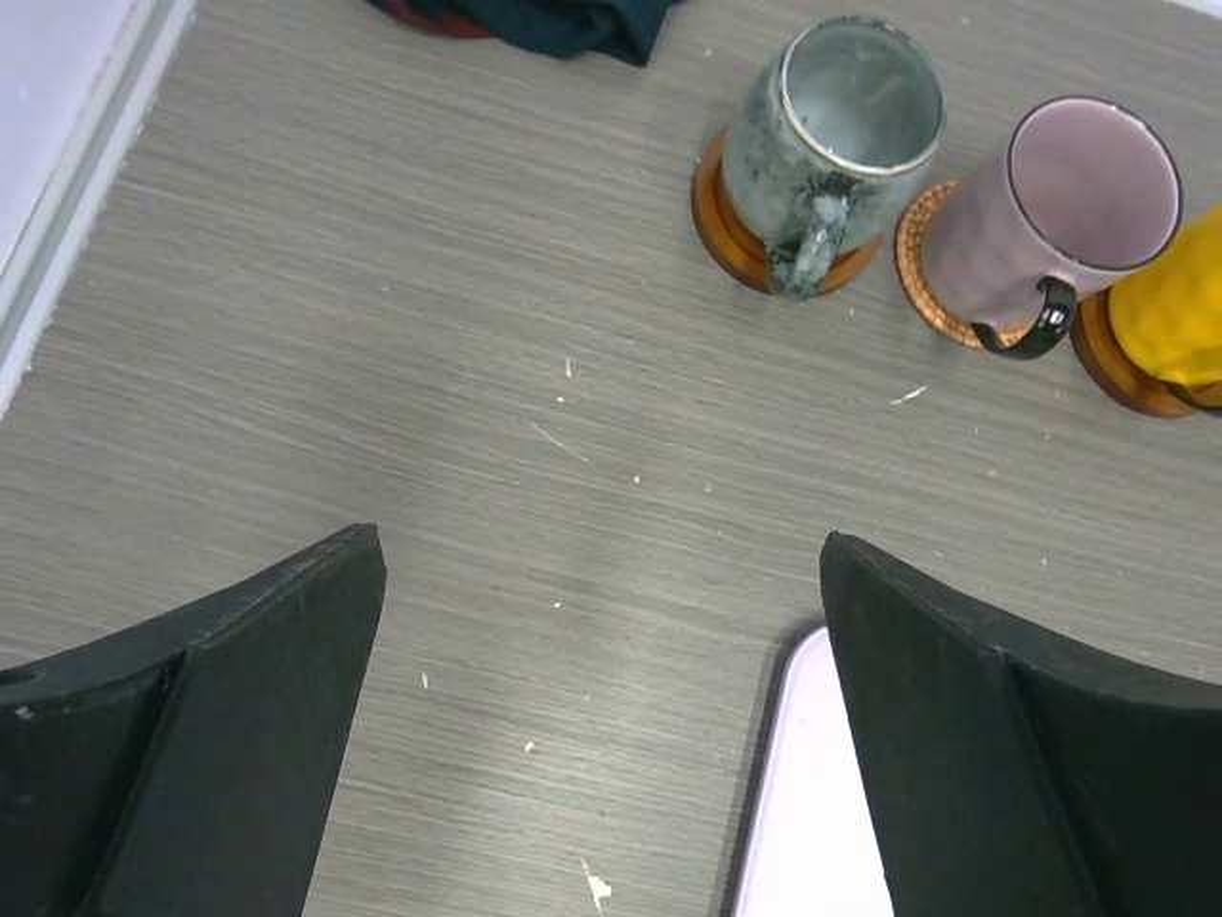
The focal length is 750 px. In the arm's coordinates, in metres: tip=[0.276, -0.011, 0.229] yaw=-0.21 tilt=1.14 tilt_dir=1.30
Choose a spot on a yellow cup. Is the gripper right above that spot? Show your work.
Yellow cup: at (1165, 310)
Spot straight below the gripper: (534, 610)
Error right in the picture ≈ 0.317 m
Error up in the picture ≈ 0.155 m
Picture right, in the arm's axes = (cos(yaw), sin(yaw)) = (cos(-0.21), sin(-0.21)) = (0.978, -0.208)
Picture up, in the arm's axes = (-sin(yaw), cos(yaw)) = (0.208, 0.978)
Move = error right · picture right + error up · picture up = 0.317 · (0.978, -0.208) + 0.155 · (0.208, 0.978) = (0.342, 0.086) m
Goal = tip + move = (0.276, -0.011) + (0.342, 0.086) = (0.618, 0.075) m
Length of the move = √(0.342² + 0.086²) = 0.353 m
Lined up (within 0.02 m)? 0.353 ≥ 0.02, so no
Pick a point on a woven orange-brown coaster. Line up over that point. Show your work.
Woven orange-brown coaster: at (909, 234)
Spot straight below the gripper: (534, 610)
Error right in the picture ≈ 0.202 m
Error up in the picture ≈ 0.212 m
Picture right, in the arm's axes = (cos(yaw), sin(yaw)) = (cos(-0.21), sin(-0.21)) = (0.978, -0.208)
Picture up, in the arm's axes = (-sin(yaw), cos(yaw)) = (0.208, 0.978)
Move = error right · picture right + error up · picture up = 0.202 · (0.978, -0.208) + 0.212 · (0.208, 0.978) = (0.242, 0.165) m
Goal = tip + move = (0.276, -0.011) + (0.242, 0.165) = (0.518, 0.154) m
Length of the move = √(0.242² + 0.165²) = 0.293 m
Lined up before moving (within 0.02 m)? 0.293 ≥ 0.02, so no
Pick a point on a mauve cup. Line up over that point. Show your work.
Mauve cup: at (1075, 205)
Spot straight below the gripper: (534, 610)
Error right in the picture ≈ 0.269 m
Error up in the picture ≈ 0.209 m
Picture right, in the arm's axes = (cos(yaw), sin(yaw)) = (cos(-0.21), sin(-0.21)) = (0.978, -0.208)
Picture up, in the arm's axes = (-sin(yaw), cos(yaw)) = (0.208, 0.978)
Move = error right · picture right + error up · picture up = 0.269 · (0.978, -0.208) + 0.209 · (0.208, 0.978) = (0.307, 0.148) m
Goal = tip + move = (0.276, -0.011) + (0.307, 0.148) = (0.583, 0.137) m
Length of the move = √(0.307² + 0.148²) = 0.341 m
Lined up before moving (within 0.02 m)? 0.341 ≥ 0.02, so no
